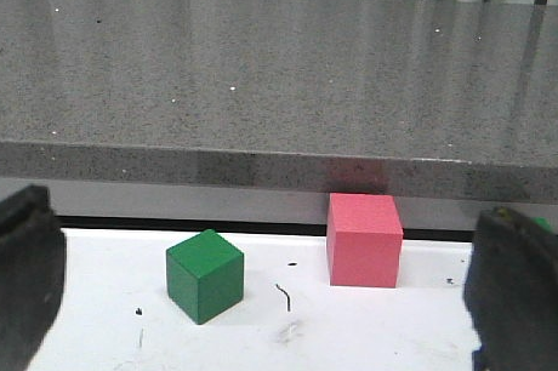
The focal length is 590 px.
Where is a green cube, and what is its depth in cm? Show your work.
Position in the image: (206, 266)
Edge pixels: (169, 295), (242, 253)
Apparent size = √((242 - 169)² + (295 - 253)²) = 84 px
Real size ≈ 7.4 cm
Depth = focal length × real size / apparent size = 590 × 7.4 / 84 = 52.0 cm
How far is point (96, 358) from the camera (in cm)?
45.3
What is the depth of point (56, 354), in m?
0.455
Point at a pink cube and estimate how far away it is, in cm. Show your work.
Position in the image: (363, 226)
Edge pixels: (362, 285), (366, 195)
Apparent size = √((366 - 362)² + (285 - 195)²) = 90 px
Real size ≈ 8.0 cm
Depth = focal length × real size / apparent size = 590 × 8.0 / 90 = 52.4 cm
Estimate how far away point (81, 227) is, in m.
0.598
